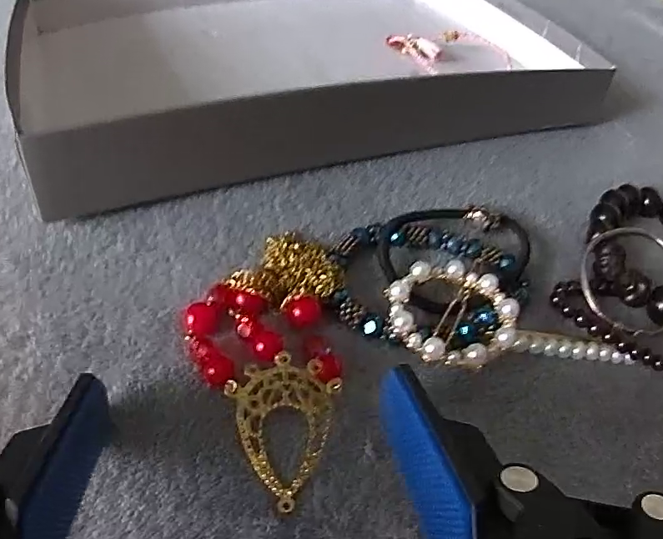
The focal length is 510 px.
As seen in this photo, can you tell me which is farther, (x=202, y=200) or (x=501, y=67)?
(x=501, y=67)

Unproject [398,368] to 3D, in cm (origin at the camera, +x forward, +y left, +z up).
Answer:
(11.8, -1.6, -2.3)

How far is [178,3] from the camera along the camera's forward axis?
0.931 feet

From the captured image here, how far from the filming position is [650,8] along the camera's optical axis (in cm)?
59.4

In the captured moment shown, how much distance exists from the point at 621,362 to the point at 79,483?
0.16 m

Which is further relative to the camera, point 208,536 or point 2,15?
point 2,15

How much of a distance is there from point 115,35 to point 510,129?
22.0 cm

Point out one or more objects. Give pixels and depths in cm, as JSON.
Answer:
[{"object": "gold filigree pendant", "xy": [282, 435], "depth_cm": 12.0}, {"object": "shallow grey cardboard tray", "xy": [294, 153], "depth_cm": 17.9}]

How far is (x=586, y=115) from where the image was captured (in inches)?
9.96

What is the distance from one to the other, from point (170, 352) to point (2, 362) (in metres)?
0.05

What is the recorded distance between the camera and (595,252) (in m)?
0.18

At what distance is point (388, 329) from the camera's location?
14.3cm

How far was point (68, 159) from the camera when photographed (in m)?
0.14

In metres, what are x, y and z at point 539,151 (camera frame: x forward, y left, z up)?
(0.231, -0.102, 0.055)

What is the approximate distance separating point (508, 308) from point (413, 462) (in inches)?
2.42

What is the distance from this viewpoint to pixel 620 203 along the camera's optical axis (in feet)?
0.65

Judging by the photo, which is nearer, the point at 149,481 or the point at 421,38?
the point at 149,481

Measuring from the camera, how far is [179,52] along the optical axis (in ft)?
0.80
